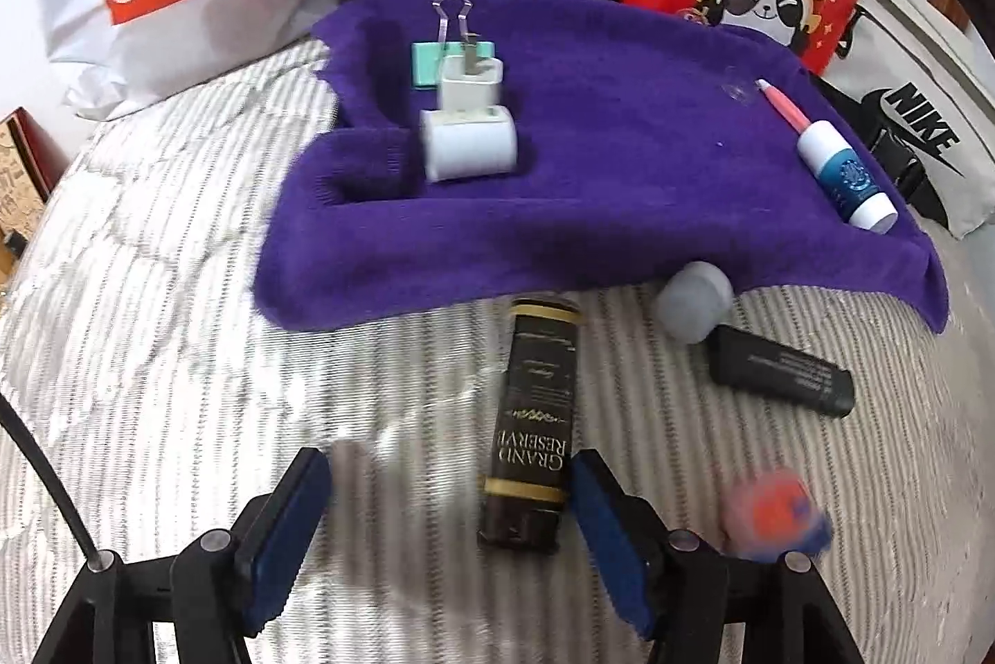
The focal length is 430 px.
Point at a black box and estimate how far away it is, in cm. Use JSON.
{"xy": [529, 469], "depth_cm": 11.2}
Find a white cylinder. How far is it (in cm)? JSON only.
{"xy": [463, 143], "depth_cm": 14.4}
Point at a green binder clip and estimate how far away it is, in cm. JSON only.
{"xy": [425, 53], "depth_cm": 18.3}
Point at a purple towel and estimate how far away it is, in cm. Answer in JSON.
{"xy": [656, 159], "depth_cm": 17.2}
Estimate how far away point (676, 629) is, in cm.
5.0
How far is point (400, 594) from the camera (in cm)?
10.6
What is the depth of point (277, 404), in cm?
13.1
